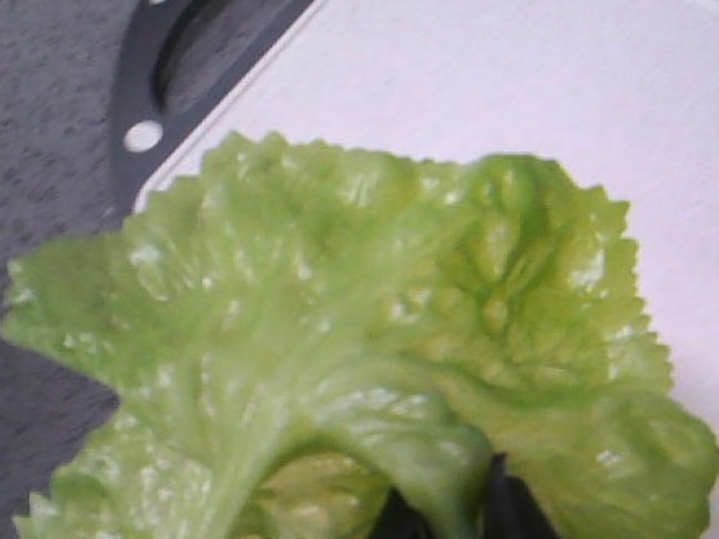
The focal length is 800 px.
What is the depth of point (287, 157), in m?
0.154
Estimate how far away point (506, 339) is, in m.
0.139
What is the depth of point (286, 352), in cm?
12.8
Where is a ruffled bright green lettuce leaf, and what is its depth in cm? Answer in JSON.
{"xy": [322, 326], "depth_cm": 13.0}
